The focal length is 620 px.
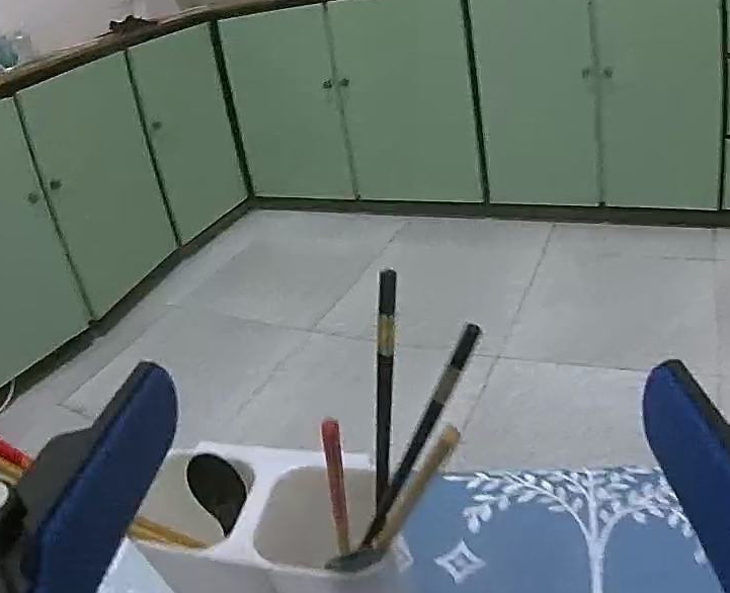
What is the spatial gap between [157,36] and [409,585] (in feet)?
6.317

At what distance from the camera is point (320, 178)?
2191 millimetres

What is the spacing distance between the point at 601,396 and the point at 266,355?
807mm

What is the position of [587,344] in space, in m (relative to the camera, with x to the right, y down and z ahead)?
(0.502, 0.119, 1.349)

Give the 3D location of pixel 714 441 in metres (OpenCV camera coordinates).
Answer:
(0.057, 0.026, 0.090)

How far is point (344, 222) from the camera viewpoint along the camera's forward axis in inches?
84.88

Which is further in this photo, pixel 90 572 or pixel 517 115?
pixel 517 115

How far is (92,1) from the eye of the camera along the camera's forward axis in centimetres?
210.5

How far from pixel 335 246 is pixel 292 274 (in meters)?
0.205

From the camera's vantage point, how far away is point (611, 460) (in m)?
1.054

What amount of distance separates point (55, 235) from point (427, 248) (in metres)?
1.096

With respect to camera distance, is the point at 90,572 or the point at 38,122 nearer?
the point at 90,572

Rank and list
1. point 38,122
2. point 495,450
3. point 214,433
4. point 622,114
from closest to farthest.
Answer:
point 495,450 < point 214,433 < point 38,122 < point 622,114

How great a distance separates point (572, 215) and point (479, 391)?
0.811 m

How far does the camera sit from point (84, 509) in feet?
0.292

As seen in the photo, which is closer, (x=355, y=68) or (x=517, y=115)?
(x=517, y=115)

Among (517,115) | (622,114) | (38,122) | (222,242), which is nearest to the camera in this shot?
(38,122)

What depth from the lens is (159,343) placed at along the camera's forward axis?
1675mm

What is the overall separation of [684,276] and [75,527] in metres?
1.645

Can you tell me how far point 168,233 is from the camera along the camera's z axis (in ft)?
6.513

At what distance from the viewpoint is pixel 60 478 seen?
0.294ft

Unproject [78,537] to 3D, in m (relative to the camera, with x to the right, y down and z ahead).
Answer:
(-0.046, 0.040, 0.087)

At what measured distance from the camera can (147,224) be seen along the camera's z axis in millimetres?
1884
